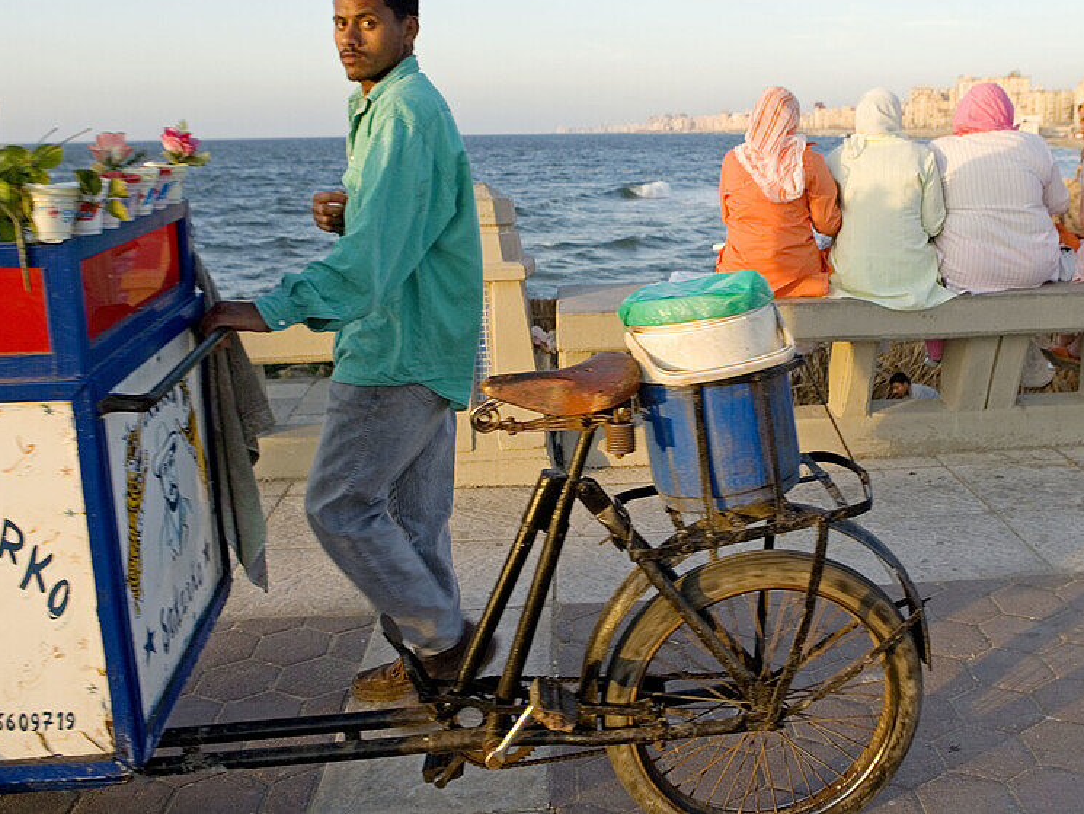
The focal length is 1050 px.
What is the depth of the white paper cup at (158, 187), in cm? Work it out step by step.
Endpoints: (151, 161), (162, 208)
Actual size ≈ 11.7 cm
Size in pixels = √((162 − 151)² + (208 − 161)²) = 48 px
Distance = focal length × actual size ÷ size in pixels = 1050 × 11.7 ÷ 48 = 255.9 cm
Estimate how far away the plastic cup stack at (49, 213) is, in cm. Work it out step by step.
Endpoints: (53, 184), (53, 243)
Actual size ≈ 11.1 cm
Size in pixels = 243 − 184 = 59 px
Distance = focal length × actual size ÷ size in pixels = 1050 × 11.1 ÷ 59 = 197.5 cm
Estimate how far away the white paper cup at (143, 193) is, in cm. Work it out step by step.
Endpoints: (141, 166), (141, 215)
Actual size ≈ 11.4 cm
Size in pixels = 215 − 166 = 49 px
Distance = focal length × actual size ÷ size in pixels = 1050 × 11.4 ÷ 49 = 244.3 cm
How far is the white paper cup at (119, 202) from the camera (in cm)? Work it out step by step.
Endpoints: (114, 170), (114, 224)
Actual size ≈ 11.7 cm
Size in pixels = 224 − 170 = 54 px
Distance = focal length × actual size ÷ size in pixels = 1050 × 11.7 ÷ 54 = 227.5 cm
